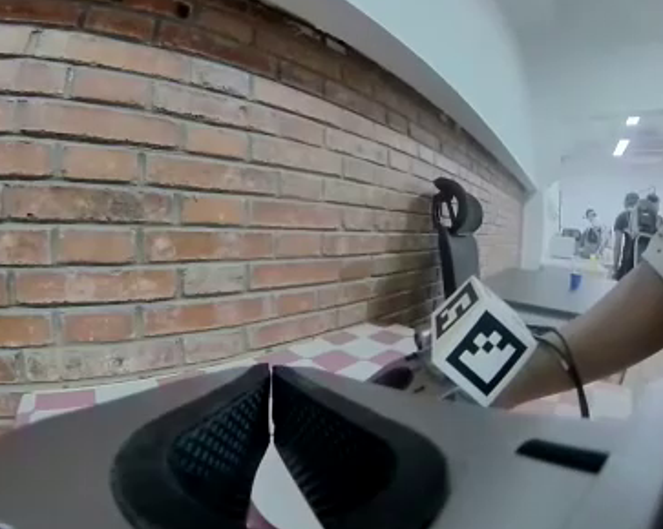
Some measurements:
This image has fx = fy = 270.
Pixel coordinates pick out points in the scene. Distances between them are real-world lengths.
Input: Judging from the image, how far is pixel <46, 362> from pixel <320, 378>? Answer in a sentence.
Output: The estimated distance from pixel <320, 378> to pixel <46, 362> is 43.5 cm.
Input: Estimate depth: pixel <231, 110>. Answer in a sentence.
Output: From the lens, pixel <231, 110> is about 41.1 cm away.
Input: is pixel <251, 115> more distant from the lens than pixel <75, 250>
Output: Yes
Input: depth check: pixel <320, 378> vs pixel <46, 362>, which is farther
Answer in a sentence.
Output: Measured from the camera, the farther of pixel <320, 378> and pixel <46, 362> is pixel <46, 362>.
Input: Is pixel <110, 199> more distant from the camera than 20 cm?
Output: Yes
